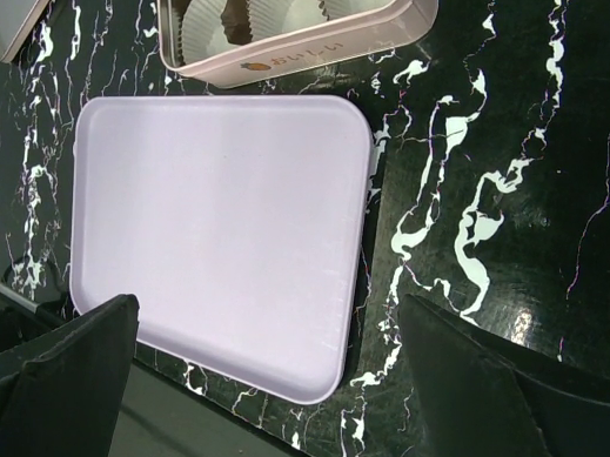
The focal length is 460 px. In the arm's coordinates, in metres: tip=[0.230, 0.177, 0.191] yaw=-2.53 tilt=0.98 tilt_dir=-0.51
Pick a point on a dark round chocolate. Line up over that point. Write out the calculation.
Dark round chocolate: at (235, 19)
Where the gripper would land: (420, 267)
Offset right in the image ~ -0.124 m
Offset up in the image ~ 0.180 m
Image right, in the arm's axes = (cos(yaw), sin(yaw)) = (cos(-2.53), sin(-2.53)) = (-0.819, -0.574)
Image up, in the arm's axes = (-sin(yaw), cos(yaw)) = (0.574, -0.819)
Move = offset right * image right + offset up * image up = -0.124 * (-0.819, -0.574) + 0.180 * (0.574, -0.819) = (0.205, -0.076) m
New position = tip + move = (0.230, 0.177) + (0.205, -0.076) = (0.435, 0.101) m
Length of the move = sqrt(0.205**2 + (-0.076)**2) = 0.219 m
Already lined up (within 0.02 m)? 0.219 >= 0.02, so no
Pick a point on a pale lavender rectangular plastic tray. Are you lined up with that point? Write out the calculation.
Pale lavender rectangular plastic tray: at (219, 210)
Where the gripper would land: (420, 267)
Offset right in the image ~ -0.162 m
Offset up in the image ~ 0.043 m
Image right, in the arm's axes = (cos(yaw), sin(yaw)) = (cos(-2.53), sin(-2.53)) = (-0.819, -0.574)
Image up, in the arm's axes = (-sin(yaw), cos(yaw)) = (0.574, -0.819)
Move = offset right * image right + offset up * image up = -0.162 * (-0.819, -0.574) + 0.043 * (0.574, -0.819) = (0.157, 0.058) m
New position = tip + move = (0.230, 0.177) + (0.157, 0.058) = (0.387, 0.235) m
Length of the move = sqrt(0.157**2 + 0.058**2) = 0.167 m
Lined up (within 0.02 m)? 0.167 >= 0.02, so no
